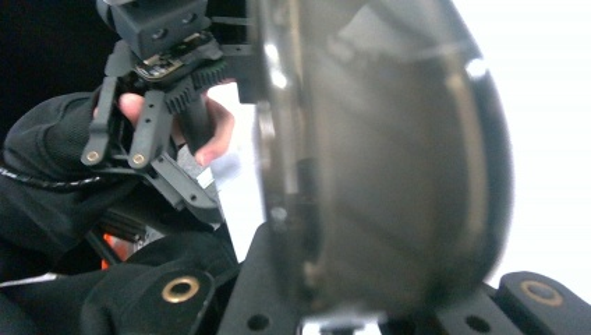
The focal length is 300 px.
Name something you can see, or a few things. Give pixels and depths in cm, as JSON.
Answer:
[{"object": "phone case", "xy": [390, 159], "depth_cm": 6.0}]

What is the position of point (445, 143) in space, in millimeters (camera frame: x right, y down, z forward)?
(30, -5, 61)

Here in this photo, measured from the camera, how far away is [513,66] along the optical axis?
0.207 m

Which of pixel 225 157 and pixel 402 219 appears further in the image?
pixel 225 157

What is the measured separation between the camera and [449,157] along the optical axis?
61 millimetres

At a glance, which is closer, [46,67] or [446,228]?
[446,228]

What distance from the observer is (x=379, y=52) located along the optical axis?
0.201 feet

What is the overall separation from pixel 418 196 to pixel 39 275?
1.534ft

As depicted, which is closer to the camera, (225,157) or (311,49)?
(311,49)

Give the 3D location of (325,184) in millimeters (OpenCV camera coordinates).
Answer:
(6, 4, 60)

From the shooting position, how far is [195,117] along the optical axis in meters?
0.239

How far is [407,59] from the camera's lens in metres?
0.062

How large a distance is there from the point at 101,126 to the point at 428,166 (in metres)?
0.195

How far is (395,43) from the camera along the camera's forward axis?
6.2 cm

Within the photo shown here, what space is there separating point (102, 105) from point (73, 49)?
0.552m

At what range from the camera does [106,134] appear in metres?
0.187

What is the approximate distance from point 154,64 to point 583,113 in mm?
253

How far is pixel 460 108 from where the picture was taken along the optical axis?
2.44 inches
